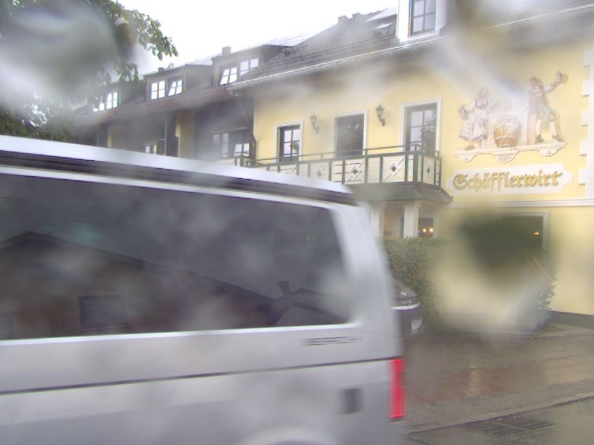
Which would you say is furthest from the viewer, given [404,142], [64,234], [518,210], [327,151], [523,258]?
[327,151]

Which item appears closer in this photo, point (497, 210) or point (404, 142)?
point (497, 210)

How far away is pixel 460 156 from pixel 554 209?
270cm

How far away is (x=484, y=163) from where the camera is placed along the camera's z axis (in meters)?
15.7

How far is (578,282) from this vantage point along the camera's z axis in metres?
14.2

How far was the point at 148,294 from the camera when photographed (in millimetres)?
2432

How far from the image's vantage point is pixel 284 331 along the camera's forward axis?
2.65 meters

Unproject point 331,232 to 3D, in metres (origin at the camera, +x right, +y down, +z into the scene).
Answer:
(0.15, 0.05, 2.81)

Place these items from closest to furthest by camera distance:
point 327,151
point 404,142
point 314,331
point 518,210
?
point 314,331, point 518,210, point 404,142, point 327,151

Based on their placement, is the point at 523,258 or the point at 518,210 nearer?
the point at 523,258

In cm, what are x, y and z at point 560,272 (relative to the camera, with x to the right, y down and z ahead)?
(611, 114, 1441)

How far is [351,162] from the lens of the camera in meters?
16.4

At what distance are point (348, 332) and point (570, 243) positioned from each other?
42.6 feet

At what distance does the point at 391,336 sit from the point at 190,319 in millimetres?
1110

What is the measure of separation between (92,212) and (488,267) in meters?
12.0

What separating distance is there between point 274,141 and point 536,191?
8425mm

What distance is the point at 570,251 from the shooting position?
1432cm

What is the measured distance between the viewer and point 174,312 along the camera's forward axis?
2376 millimetres

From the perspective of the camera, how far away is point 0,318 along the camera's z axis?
2.05 meters

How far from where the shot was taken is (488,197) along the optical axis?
15.5 meters

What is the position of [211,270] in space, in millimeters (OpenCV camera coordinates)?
(-334, 178, 2313)

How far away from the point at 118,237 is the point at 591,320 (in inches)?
549

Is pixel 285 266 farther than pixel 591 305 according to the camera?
No
